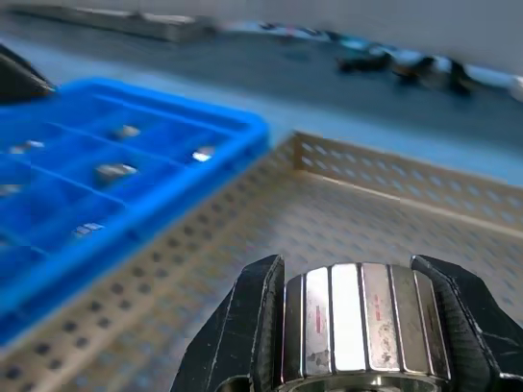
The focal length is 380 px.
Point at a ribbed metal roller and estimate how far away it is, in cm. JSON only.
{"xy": [363, 351], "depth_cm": 6.8}
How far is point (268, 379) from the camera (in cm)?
6.8
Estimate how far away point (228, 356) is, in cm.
6.2
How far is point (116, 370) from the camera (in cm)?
19.9
